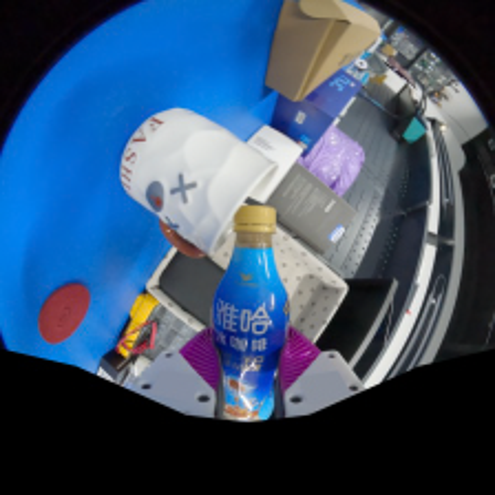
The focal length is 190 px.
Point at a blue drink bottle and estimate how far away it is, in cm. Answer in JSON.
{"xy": [248, 321], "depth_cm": 9.9}
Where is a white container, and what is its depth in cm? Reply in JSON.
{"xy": [204, 173], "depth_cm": 9.6}
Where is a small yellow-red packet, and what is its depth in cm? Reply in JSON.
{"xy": [140, 323], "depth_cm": 31.0}
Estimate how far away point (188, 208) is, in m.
0.102
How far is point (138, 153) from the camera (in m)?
0.095
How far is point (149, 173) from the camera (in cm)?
9.8
